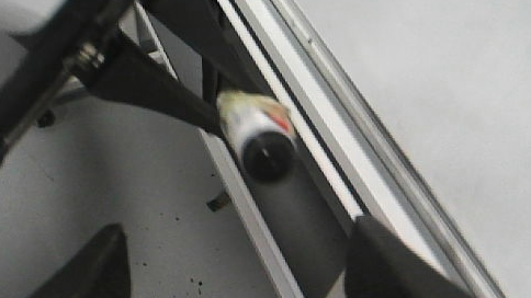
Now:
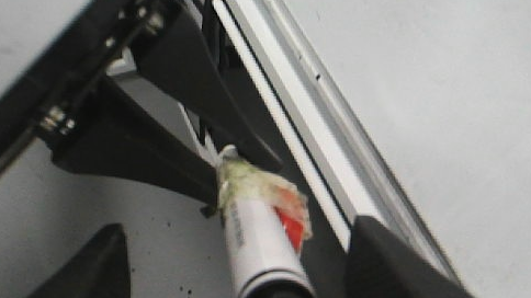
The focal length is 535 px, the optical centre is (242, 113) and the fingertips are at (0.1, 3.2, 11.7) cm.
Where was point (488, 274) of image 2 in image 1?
[462, 194]
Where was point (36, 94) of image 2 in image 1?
[78, 24]
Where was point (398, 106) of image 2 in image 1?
[379, 54]
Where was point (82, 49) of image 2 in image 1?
out of view
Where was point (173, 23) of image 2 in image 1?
out of view
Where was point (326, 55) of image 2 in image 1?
[315, 18]
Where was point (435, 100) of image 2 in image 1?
[408, 43]
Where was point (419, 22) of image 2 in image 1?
out of view
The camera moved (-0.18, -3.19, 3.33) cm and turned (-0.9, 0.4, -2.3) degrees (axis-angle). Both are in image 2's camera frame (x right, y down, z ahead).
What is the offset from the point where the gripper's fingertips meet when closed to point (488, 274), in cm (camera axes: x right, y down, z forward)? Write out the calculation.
Same point in image 1: (462, 194)
Lens distortion: small
Without the rotation = (462, 194) rotated by (0.9, -0.4, 2.3) degrees = (454, 194)
Shift in y = 194 - 274 = -80 px
Pixels from centre = 194 - 113 = 81 px
Depth = (focal length · move down - pixels from centre · move ahead) / shift = (535 · (-3.19) - 81 · 3.33) / (-80) = (-1706.65 - 269.73) / (-80) = -1976.38 / (-80) = 24.7 cm
Right of the camera = (x - centre x) · depth / focal length = (488 - 242) · 24.7 / 535 = 11.4 cm
Down from the camera = (y - centre y) · depth / focal length = (274 - 113) · 24.7 / 535 = 7.4 cm
Offset = (right, down, depth) - fingertips = (11.4, 7.4, 24.7) - (0.1, 3.2, 11.7) = (11.3, 4.2, 13.0) cm
If I closed now, would that point be between the fingertips? no
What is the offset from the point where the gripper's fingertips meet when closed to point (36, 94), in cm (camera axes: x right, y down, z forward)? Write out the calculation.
Same point in image 1: (78, 24)
Lens distortion: small
Without the rotation = (78, 24) rotated by (0.9, -0.4, 2.3) degrees = (77, 9)
Shift in y = 9 - 94 = -85 px
Pixels from centre = 9 - 113 = -104 px
Depth = (focal length · move down - pixels from centre · move ahead) / shift = (535 · (-3.19) - (-104) · 3.33) / (-85) = (-1706.65 - (-346.32)) / (-85) = -1360.33 / (-85) = 16.0 cm
Right of the camera = (x - centre x) · depth / focal length = (36 - 242) · 16.0 / 535 = -6.2 cm
Down from the camera = (y - centre y) · depth / focal length = (94 - 113) · 16.0 / 535 = -0.6 cm
Offset = (right, down, depth) - fingertips = (-6.2, -0.6, 16.0) - (0.1, 3.2, 11.7) = (-6.3, -3.8, 4.3) cm
If I closed now, would that point be between the fingertips? no
